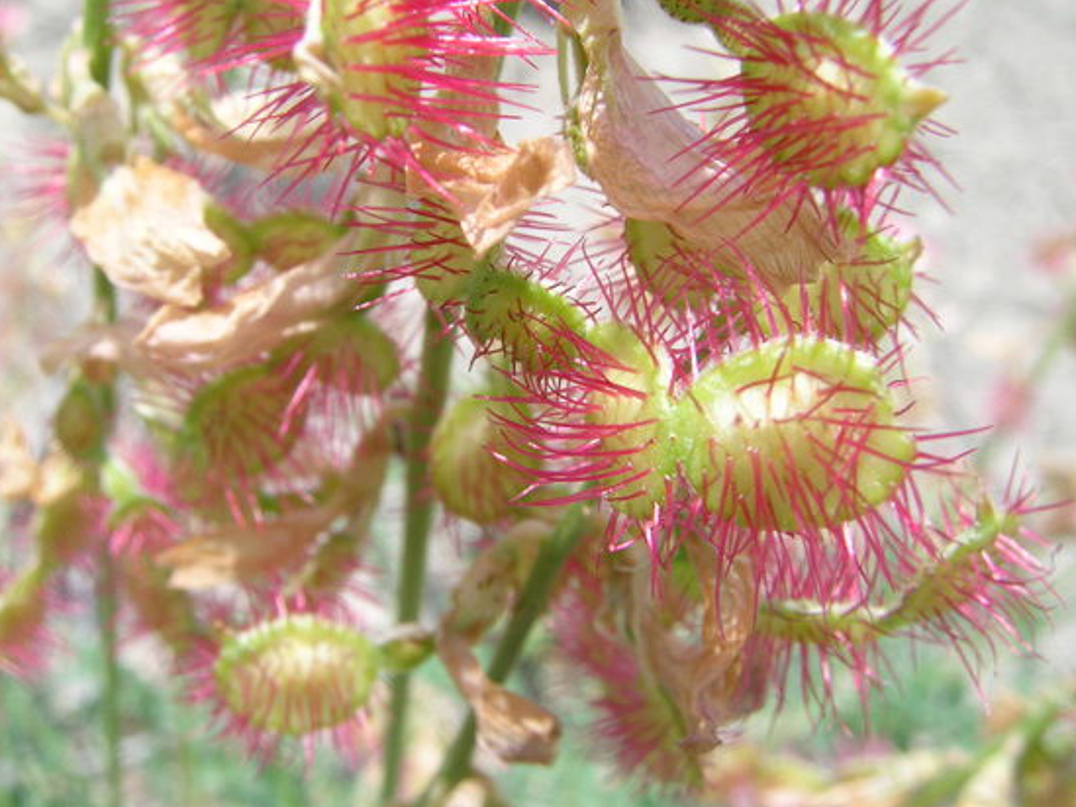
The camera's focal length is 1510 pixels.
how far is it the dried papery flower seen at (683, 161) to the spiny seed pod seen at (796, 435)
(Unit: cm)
Straight-line distance, the dried papery flower seen at (683, 161) to the spiny seed pod seen at (796, 435): 1.0 cm.
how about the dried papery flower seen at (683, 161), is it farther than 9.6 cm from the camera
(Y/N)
N
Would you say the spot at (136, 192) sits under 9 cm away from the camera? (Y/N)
Y
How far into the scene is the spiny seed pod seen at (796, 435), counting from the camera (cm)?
The distance from the camera to the spiny seed pod seen at (796, 435) is 4.5 cm.
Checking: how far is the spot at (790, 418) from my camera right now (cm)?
Looking through the camera, the spot at (790, 418) is about 4.6 cm away.
